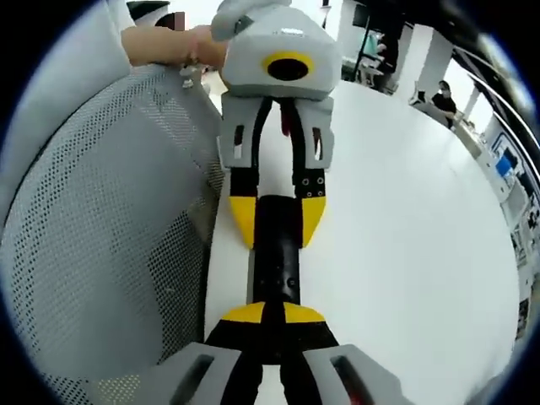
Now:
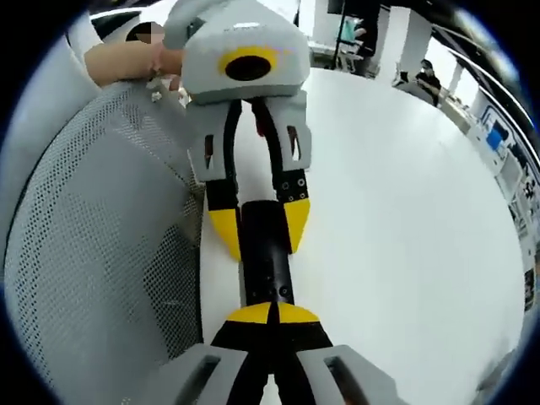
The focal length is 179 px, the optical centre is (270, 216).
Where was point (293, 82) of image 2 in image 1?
[323, 88]
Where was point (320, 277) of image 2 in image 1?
[327, 273]
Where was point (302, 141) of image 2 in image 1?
[325, 143]
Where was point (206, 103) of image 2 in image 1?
[242, 95]
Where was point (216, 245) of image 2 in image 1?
[230, 230]
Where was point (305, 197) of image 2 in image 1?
[323, 195]
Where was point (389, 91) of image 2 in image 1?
[405, 109]
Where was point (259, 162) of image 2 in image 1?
[278, 160]
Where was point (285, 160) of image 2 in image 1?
[308, 158]
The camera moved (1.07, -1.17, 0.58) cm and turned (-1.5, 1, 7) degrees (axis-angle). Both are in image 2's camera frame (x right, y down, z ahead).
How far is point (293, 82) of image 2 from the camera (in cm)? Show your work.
Match in image 1: (323, 88)
Lens distortion: too large to triangulate
Depth ≈ 8.9 cm
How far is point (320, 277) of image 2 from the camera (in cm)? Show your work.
Match in image 1: (327, 273)
Lens distortion: small
Without the rotation = (327, 273) rotated by (1.5, -1, -7) degrees = (329, 261)
Disparity in y = 261 - 277 = -16 px
Pixels from centre = 261 - 216 = 45 px
Depth = (focal length * move down - pixels from centre * move ahead) / disparity = (179 * (-1.17) - 45 * 0.58) / (-16) = (-209.43 - 26.1) / (-16) = -235.53 / (-16) = 14.7 cm
